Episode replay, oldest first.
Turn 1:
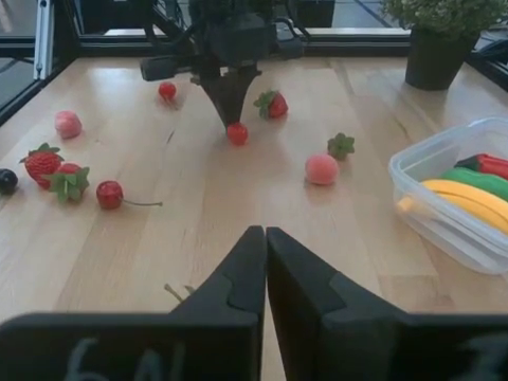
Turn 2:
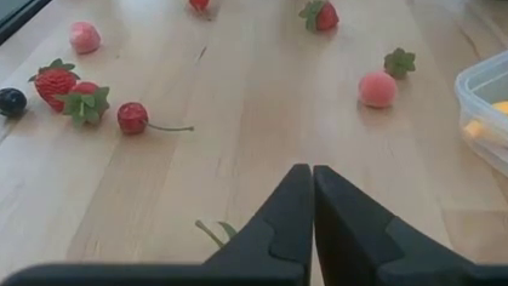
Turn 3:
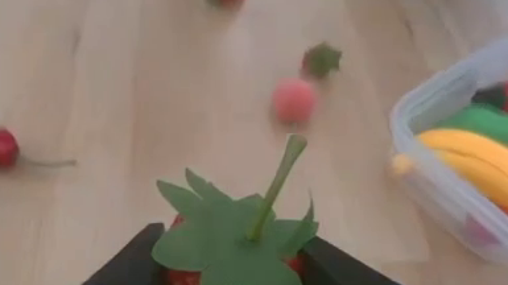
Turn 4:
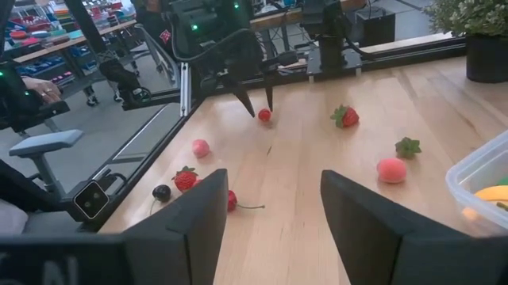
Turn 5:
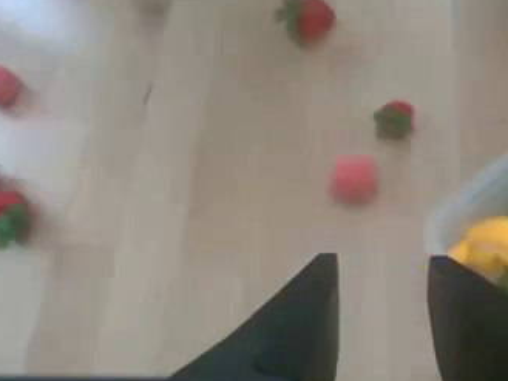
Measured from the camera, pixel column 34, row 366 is 342 millimeters away.
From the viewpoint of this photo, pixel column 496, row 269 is 261 millimeters away.
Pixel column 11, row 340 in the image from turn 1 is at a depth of 32 millimeters.
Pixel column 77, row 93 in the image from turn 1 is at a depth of 516 millimeters.
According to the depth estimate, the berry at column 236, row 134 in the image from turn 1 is 396 millimeters from the camera.
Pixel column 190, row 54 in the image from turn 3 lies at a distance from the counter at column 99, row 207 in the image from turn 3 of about 155 millimeters.
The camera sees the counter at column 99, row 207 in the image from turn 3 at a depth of 259 millimeters.
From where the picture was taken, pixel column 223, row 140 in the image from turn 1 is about 412 millimeters away.
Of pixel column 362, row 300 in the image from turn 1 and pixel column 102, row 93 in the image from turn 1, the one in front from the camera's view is pixel column 362, row 300 in the image from turn 1.
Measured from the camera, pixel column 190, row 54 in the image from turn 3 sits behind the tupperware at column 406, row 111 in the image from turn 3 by 79 millimeters.
